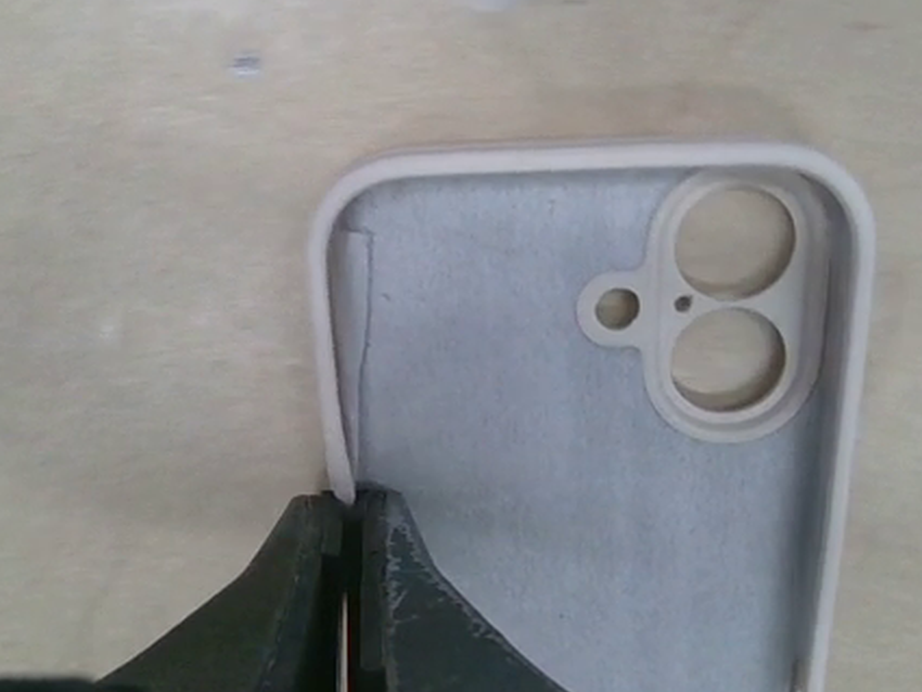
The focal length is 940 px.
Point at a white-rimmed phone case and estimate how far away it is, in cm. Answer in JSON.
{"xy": [628, 508], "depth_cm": 14.6}
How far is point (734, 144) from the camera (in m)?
0.123
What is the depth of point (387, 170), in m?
0.128
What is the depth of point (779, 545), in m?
0.147
